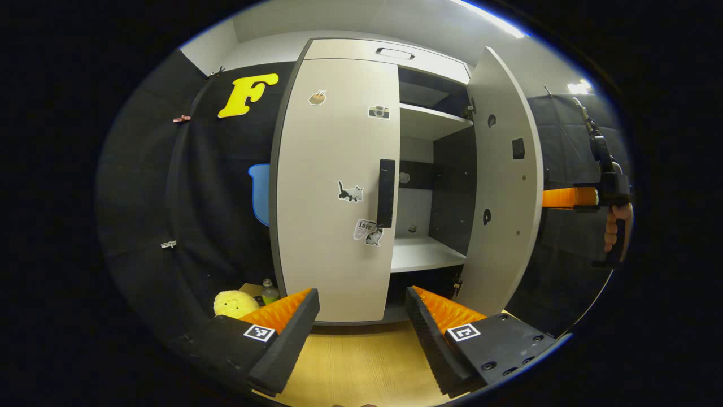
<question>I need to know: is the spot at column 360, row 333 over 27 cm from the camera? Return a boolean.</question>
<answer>true</answer>
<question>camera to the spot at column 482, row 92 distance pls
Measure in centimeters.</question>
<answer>30.2 cm</answer>
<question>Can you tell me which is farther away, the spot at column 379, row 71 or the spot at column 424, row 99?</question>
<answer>the spot at column 424, row 99</answer>
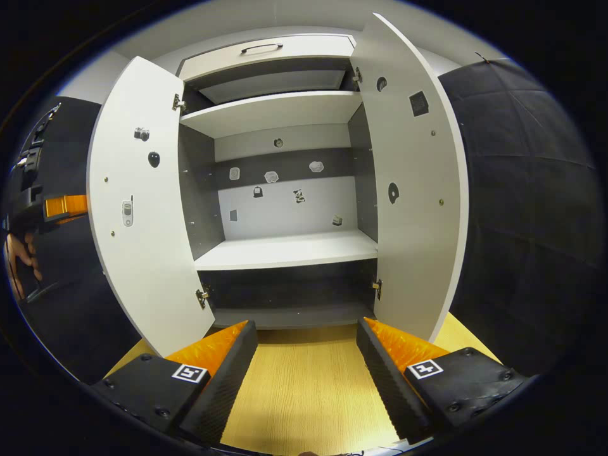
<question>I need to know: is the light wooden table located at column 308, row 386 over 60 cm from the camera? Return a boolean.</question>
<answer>false</answer>
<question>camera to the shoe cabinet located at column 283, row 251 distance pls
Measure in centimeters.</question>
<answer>53.1 cm</answer>
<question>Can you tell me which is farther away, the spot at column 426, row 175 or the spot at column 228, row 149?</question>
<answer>the spot at column 228, row 149</answer>
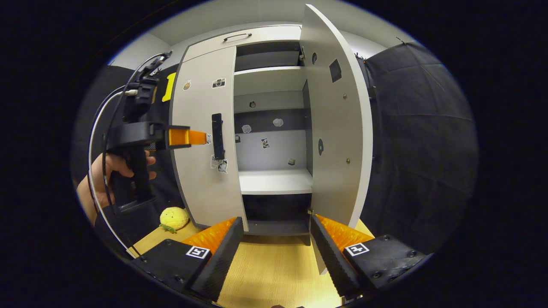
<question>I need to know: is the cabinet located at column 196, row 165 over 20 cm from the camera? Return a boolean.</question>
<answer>true</answer>
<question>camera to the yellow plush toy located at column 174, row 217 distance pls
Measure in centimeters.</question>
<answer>50.0 cm</answer>
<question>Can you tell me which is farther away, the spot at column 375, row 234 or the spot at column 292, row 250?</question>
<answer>the spot at column 375, row 234</answer>
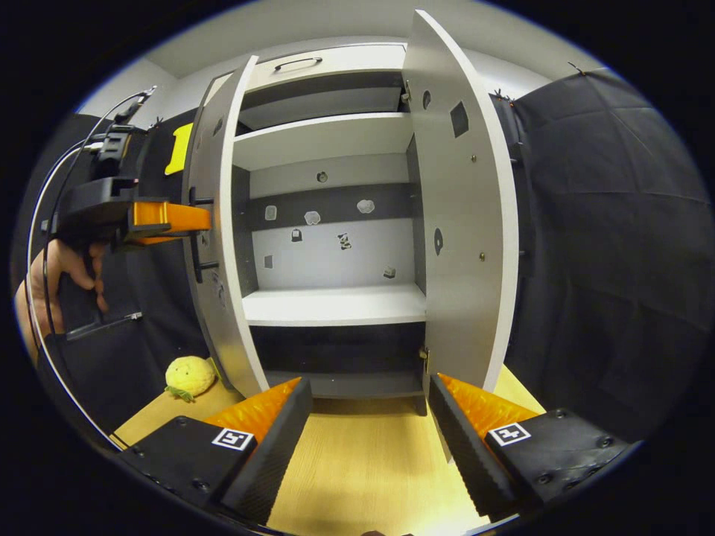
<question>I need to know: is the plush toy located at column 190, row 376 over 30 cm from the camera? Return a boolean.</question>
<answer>true</answer>
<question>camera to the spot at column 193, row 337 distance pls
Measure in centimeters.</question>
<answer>81.5 cm</answer>
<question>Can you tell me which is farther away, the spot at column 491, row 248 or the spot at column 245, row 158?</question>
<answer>the spot at column 245, row 158</answer>
